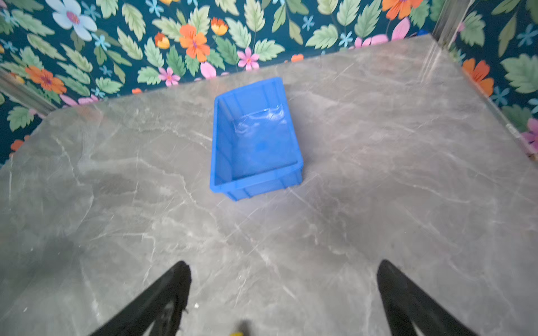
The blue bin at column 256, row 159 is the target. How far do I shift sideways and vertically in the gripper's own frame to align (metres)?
left 0.034 m, down 0.060 m

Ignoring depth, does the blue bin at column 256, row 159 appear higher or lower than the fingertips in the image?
higher

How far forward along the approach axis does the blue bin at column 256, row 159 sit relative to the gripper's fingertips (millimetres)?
244 mm

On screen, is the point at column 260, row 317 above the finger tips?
no

